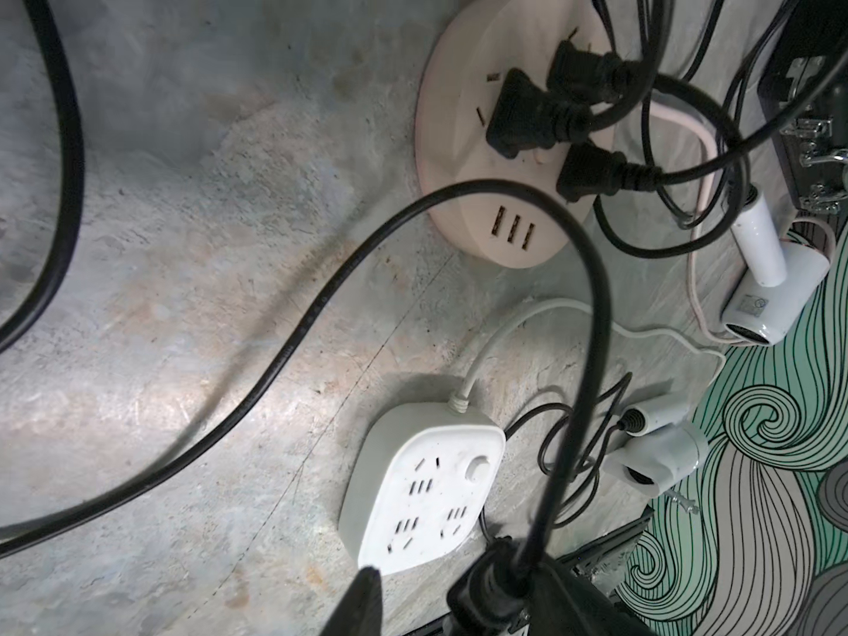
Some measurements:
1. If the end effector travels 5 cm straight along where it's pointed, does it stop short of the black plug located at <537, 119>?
Yes.
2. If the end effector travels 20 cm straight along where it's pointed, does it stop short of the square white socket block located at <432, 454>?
No.
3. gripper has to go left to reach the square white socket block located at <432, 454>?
Yes.
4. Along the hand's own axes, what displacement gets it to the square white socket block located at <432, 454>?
It's 1.2 cm left, 5.6 cm down and 11.0 cm forward.
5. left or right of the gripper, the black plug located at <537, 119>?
The answer is right.
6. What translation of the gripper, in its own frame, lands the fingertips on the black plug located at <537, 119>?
In the end effector's frame, the offset from the fingertips to the black plug located at <537, 119> is 3.1 cm right, 9.6 cm up and 10.6 cm forward.
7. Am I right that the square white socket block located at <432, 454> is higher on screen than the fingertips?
Yes.
